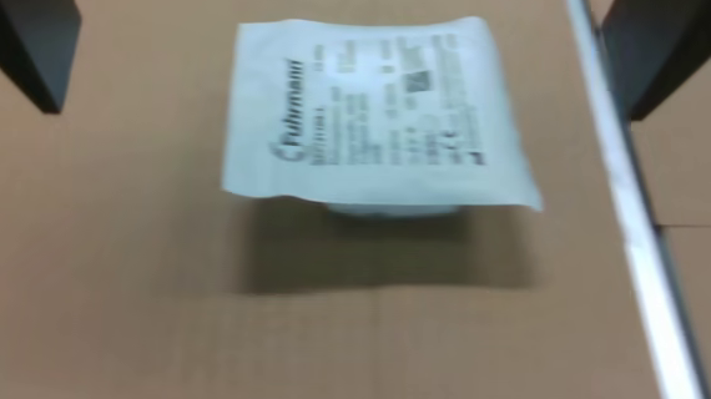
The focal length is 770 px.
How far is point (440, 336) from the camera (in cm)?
21.6
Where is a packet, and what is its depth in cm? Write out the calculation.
Position in the image: (376, 119)
Opposite edges: (228, 120), (511, 114)
Apparent span = √((511 - 228)² + (120 - 114)²) = 283 px
Physical span ≈ 8.6 cm
Distance = focal length × physical span / apparent span = 770 × 8.6 / 283 = 23.4 cm
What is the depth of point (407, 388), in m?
0.207
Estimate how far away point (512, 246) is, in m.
0.231
